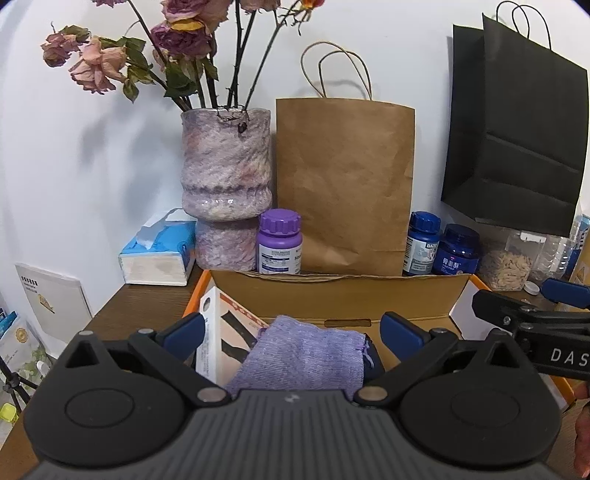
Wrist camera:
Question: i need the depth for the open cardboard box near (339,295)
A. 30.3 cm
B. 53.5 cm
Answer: A

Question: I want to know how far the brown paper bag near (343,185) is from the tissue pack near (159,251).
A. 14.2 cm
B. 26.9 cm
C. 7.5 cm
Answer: B

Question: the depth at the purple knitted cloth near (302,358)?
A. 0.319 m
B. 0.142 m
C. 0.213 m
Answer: C

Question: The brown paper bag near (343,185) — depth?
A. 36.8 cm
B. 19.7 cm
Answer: A

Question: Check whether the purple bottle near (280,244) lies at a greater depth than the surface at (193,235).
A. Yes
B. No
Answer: B

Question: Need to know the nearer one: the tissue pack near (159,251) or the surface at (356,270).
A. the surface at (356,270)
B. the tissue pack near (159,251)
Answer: B

